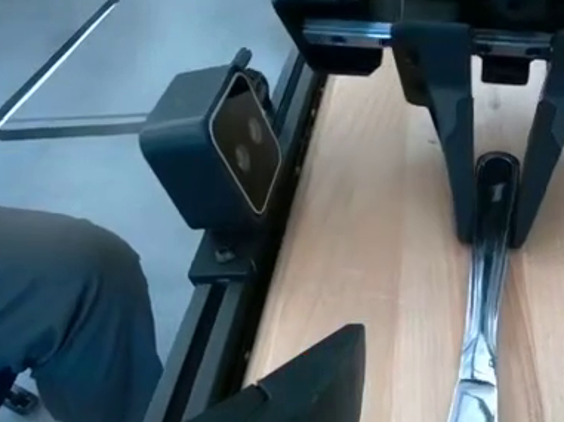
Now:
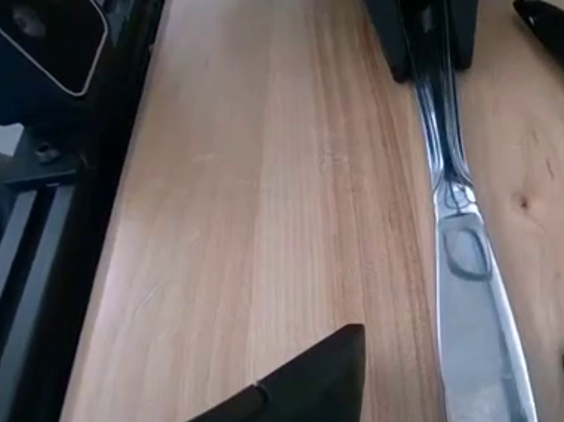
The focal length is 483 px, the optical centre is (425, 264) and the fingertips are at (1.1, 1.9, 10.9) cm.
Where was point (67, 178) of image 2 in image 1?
[238, 277]
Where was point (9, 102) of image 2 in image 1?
[208, 212]
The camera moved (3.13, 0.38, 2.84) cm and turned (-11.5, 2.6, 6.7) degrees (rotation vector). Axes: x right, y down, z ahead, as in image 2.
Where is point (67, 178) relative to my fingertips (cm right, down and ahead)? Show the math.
In image 1: (238, 277)
Lens distortion: small
Corrected for the turn = (238, 277) rotated by (11.5, -2.6, -6.7) degrees = (207, 203)
Parallax in x = 207 − 67 = 140 px
Pixels from centre = 207 − 425 = -218 px
Depth = (focal length × move right − pixels from centre × move ahead) / parallax = (483 × 3.13 − (-218) × 2.84) / 140 = (1511.79 − (-619.12)) / 140 = 2130.91 / 140 = 15.2 cm
Right of the camera = (x − centre x) × depth / focal length = (67 − 425) × 15.2 / 483 = -11.3 cm
Down from the camera = (y − centre y) × depth / focal length = (178 − 264) × 15.2 / 483 = -2.7 cm
From the fingertips = (right, down, depth) − fingertips = (-11.3, -2.7, 15.2) − (1.1, 1.9, 10.9) = (-12.4, -4.6, 4.3) cm
Between the fingers? no
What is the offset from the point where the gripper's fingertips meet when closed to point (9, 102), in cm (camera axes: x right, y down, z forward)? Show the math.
In image 1: (208, 212)
Lens distortion: small
Corrected for the turn = (208, 212) rotated by (11.5, -2.6, -6.7) degrees = (161, 137)
Parallax in x = 161 − 9 = 152 px
Pixels from centre = 161 − 425 = -264 px
Depth = (focal length × move right − pixels from centre × move ahead) / parallax = (483 × 3.13 − (-264) × 2.84) / 152 = (1511.79 − (-749.76)) / 152 = 2261.55 / 152 = 14.9 cm
Right of the camera ≈ -13.0 cm
Down from the camera ≈ -5.0 cm
From the fingertips = (right, down, depth) − fingertips = (-13.0, -5.0, 14.9) − (1.1, 1.9, 10.9) = (-14.1, -6.9, 4.0) cm
Between the fingers? no
